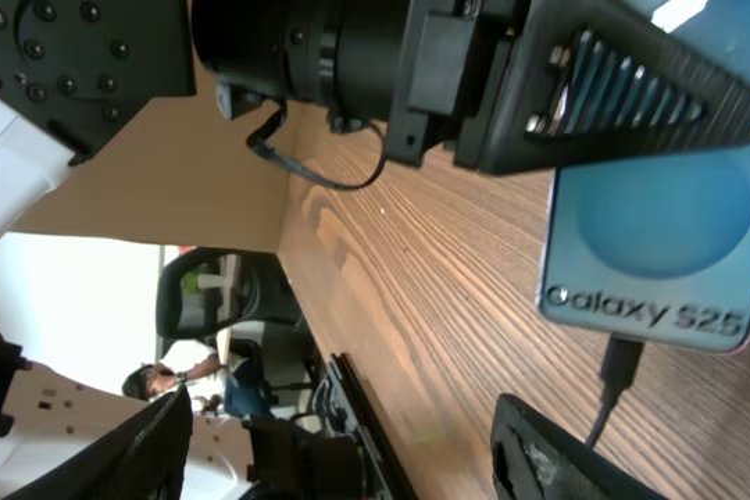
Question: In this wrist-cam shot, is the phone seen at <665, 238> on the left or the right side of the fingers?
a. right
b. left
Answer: a.

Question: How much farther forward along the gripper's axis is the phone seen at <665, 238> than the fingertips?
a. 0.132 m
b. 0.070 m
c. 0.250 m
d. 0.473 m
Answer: b.

